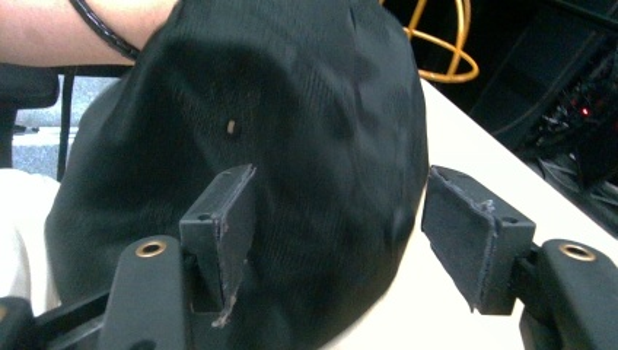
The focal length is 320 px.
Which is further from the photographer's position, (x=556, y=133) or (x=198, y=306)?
(x=556, y=133)

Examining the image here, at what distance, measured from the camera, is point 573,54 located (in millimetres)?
1227

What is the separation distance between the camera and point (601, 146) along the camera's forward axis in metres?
1.65

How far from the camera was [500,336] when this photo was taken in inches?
12.47

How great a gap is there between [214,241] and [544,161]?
232.7 cm

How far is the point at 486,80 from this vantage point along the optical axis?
151.1cm

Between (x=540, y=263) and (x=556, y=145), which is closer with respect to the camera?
(x=540, y=263)

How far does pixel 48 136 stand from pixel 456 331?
145.7 cm

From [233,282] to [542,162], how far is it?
2.29 m

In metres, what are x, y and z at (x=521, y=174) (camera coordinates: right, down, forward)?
(0.376, -0.001, 0.556)

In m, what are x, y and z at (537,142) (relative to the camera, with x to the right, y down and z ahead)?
(1.266, -0.180, 1.741)

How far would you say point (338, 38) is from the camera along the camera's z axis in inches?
5.72

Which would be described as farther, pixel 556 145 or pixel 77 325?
pixel 556 145

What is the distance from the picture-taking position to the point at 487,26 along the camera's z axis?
4.716 ft

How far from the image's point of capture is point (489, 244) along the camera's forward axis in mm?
70

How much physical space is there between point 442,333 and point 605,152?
1894 millimetres

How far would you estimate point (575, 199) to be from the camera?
1665 mm

